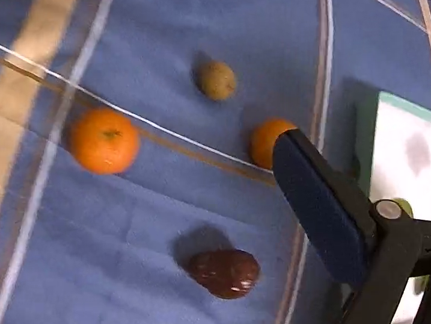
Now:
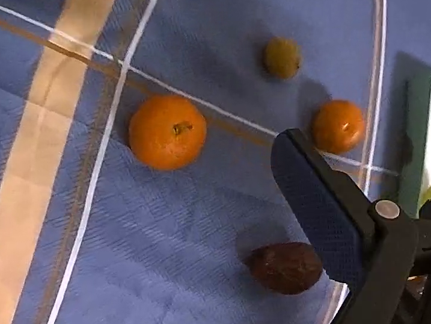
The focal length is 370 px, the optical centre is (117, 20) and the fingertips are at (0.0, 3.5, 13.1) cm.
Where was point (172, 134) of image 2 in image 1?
[103, 139]
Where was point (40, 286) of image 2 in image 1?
out of view
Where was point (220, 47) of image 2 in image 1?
[159, 70]
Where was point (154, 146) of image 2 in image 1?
[88, 149]
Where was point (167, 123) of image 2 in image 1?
[98, 129]
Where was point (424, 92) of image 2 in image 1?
[370, 115]
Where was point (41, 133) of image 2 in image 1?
out of view
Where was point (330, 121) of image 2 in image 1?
[265, 139]
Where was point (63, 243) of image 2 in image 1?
[13, 236]
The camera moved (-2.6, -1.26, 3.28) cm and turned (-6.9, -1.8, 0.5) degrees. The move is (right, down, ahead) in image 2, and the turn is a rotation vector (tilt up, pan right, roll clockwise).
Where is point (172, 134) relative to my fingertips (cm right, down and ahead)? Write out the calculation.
Same point in image 1: (103, 139)
Lens distortion: small
With the camera's turn undone = (103, 139) rotated by (6.9, 1.8, -0.5) degrees = (116, 91)
Shift in x = 116 - 172 = -56 px
Pixels from centre = 116 - 117 = -1 px
Depth = (focal length × move right - pixels from centre × move ahead) / shift = (370 × (-2.6) - (-1) × 3.28) / (-56) = (-962 - (-3.28)) / (-56) = -958.72 / (-56) = 17.1 cm
Right of the camera ≈ 2.7 cm
Down from the camera ≈ 5.5 cm
Offset = (right, down, depth) - fingertips = (2.7, 5.5, 17.1) - (0.0, 3.5, 13.1) = (2.7, 2.0, 4.0) cm
If I closed now, would that point be between the fingertips? no
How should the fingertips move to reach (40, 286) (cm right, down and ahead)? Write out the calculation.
Same point in image 1: out of view, so can't triangulate
Depth ≈ 15.3 cm
Right of the camera ≈ -4.0 cm
Down from the camera ≈ 13.8 cm
Offset = (right, down, depth) - fingertips = (-4.0, 13.8, 15.3) - (0.0, 3.5, 13.1) = (-4.0, 10.3, 2.2) cm
If I closed now, would that point be between the fingertips? no
